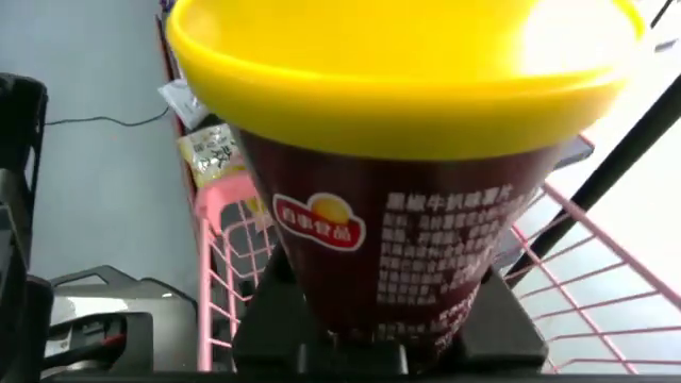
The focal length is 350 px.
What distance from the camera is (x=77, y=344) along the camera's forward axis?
0.749 m

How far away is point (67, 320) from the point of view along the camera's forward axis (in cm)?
76.9

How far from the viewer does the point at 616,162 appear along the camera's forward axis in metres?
0.412

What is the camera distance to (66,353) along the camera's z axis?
2.416 ft

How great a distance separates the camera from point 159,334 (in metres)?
0.738

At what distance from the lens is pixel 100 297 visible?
0.796 m

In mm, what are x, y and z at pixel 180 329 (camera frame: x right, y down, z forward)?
(-339, 296, 742)

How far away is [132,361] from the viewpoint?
710mm

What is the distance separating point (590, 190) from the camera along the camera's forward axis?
444 mm

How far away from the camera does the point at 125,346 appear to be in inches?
29.01
